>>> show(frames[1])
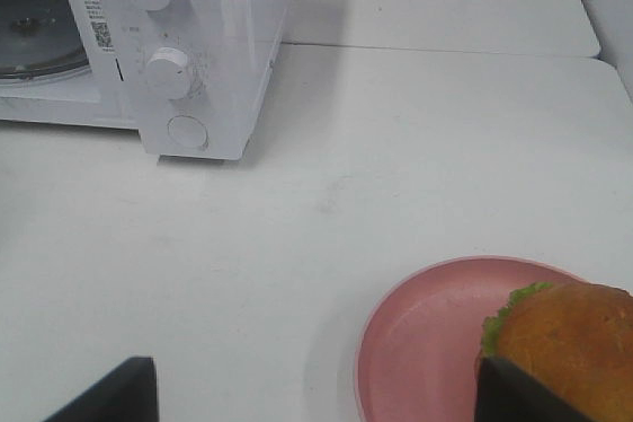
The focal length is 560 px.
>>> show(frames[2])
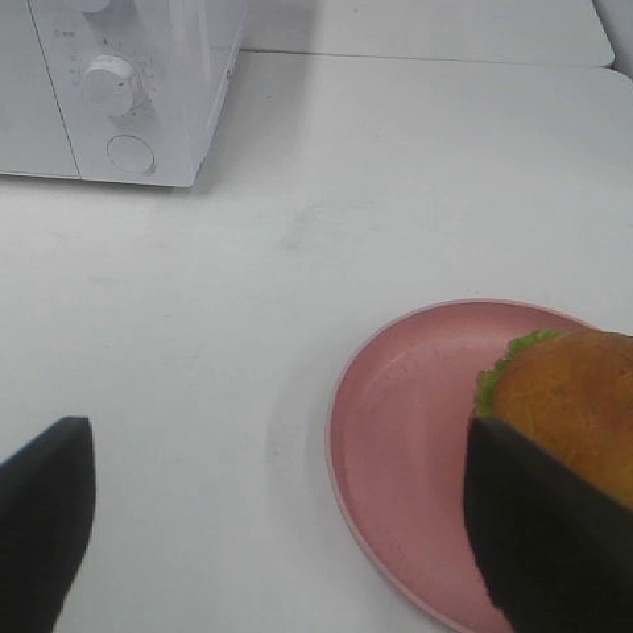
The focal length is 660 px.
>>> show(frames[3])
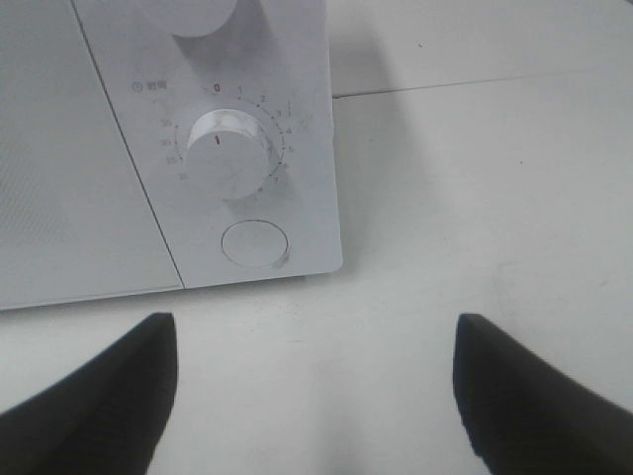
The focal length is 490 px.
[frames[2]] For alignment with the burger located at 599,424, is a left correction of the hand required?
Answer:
no
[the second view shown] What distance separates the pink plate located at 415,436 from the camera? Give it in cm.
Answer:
As far as I can tell, the pink plate located at 415,436 is 37.9 centimeters from the camera.
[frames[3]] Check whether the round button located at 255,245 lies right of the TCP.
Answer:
no
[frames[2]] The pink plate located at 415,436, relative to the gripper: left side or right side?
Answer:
The pink plate located at 415,436 is positioned to the gripper's right.
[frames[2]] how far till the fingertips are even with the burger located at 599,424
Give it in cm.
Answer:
The along-axis distance from the fingertips to the burger located at 599,424 works out to 14.1 centimeters.
